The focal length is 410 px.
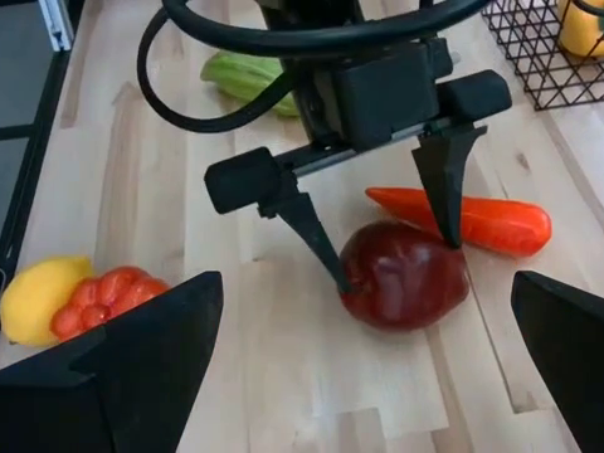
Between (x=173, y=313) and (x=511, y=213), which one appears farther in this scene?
(x=511, y=213)

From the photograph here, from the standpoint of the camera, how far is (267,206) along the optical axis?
0.225m

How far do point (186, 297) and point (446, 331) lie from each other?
0.247m

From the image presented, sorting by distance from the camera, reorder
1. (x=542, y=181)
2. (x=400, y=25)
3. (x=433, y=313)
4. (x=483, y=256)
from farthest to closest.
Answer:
(x=542, y=181), (x=483, y=256), (x=433, y=313), (x=400, y=25)

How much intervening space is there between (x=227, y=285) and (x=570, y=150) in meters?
0.325

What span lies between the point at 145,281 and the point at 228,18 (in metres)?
0.362

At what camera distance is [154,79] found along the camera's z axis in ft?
1.513

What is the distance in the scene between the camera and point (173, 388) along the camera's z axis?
0.083m

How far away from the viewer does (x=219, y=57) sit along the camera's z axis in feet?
1.346

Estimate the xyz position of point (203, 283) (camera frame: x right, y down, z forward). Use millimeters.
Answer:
(-23, 13, 98)

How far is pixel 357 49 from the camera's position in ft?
0.468

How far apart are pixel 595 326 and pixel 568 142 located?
1.168ft

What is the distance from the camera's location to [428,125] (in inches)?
9.59

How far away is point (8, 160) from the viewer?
1.556ft

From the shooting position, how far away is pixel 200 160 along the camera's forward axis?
0.398 m

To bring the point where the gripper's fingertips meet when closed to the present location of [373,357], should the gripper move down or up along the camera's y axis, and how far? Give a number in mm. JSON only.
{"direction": "down", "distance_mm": 75}

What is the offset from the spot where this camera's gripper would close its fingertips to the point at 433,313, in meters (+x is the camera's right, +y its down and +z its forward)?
(0.063, 0.038, 0.150)

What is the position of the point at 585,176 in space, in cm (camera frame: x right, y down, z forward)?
(24.9, -4.4, 34.0)

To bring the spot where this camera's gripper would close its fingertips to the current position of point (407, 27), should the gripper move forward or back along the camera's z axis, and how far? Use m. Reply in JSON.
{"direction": "forward", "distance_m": 0.031}

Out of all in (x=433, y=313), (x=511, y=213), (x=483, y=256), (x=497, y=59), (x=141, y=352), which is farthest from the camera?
(x=497, y=59)

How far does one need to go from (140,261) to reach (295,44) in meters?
0.264

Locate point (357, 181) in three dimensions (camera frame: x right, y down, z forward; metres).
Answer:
(0.050, -0.040, 0.365)

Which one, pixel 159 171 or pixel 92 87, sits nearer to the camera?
pixel 159 171

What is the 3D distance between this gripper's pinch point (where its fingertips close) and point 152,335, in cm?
5.7

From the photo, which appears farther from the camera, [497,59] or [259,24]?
[259,24]

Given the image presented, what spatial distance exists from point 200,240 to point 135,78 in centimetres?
22.8

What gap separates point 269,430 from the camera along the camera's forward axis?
276 mm
